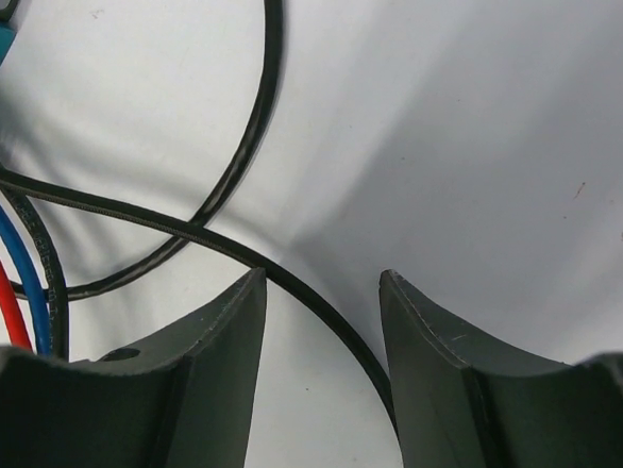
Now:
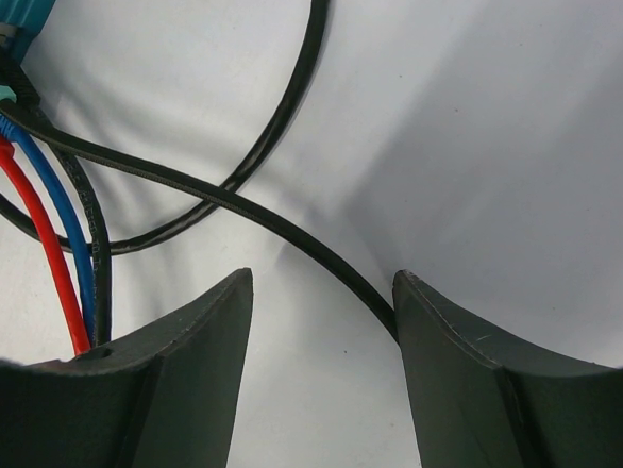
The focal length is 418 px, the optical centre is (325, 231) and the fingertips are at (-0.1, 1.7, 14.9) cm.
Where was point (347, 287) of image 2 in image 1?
[316, 316]
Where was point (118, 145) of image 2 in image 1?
[75, 186]
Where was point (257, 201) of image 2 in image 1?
[227, 235]
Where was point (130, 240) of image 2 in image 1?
[88, 285]
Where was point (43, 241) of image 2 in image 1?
out of view
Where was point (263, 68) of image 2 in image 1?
[220, 114]
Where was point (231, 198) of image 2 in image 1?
[200, 233]
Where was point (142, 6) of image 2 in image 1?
[99, 53]
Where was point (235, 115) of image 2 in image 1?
[195, 159]
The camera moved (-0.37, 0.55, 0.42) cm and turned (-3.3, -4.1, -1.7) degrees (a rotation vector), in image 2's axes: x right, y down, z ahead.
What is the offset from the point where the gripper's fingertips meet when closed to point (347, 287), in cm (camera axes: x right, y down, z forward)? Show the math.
In image 1: (316, 316)
Lens distortion: small
Corrected for the turn = (316, 316) rotated by (3.3, 4.1, 1.7) degrees = (344, 291)
Parallax in y = 291 − 287 = 4 px, too small to triangulate
Estimated depth ≈ 16.1 cm
Right of the camera = (x − centre x) × depth / focal length = (347 − 325) × 16.1 / 418 = 0.8 cm
Down from the camera = (y − centre y) × depth / focal length = (287 − 231) × 16.1 / 418 = 2.2 cm
Offset = (right, down, depth) − fingertips = (0.8, 2.2, 16.1) − (-0.1, 1.7, 14.9) = (0.9, 0.5, 1.2) cm
Between the fingers? maybe
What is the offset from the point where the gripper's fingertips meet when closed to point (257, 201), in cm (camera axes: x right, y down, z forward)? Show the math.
In image 1: (227, 235)
Lens distortion: small
Corrected for the turn = (227, 235) rotated by (3.3, 4.1, 1.7) degrees = (258, 209)
Parallax in y = 209 − 201 = 8 px, too small to triangulate
Estimated depth ≈ 16.6 cm
Right of the camera = (x − centre x) × depth / focal length = (257 − 325) × 16.6 / 418 = -2.7 cm
Down from the camera = (y − centre y) × depth / focal length = (201 − 231) × 16.6 / 418 = -1.2 cm
Offset = (right, down, depth) − fingertips = (-2.7, -1.2, 16.6) − (-0.1, 1.7, 14.9) = (-2.6, -2.9, 1.7) cm
Between the fingers? no
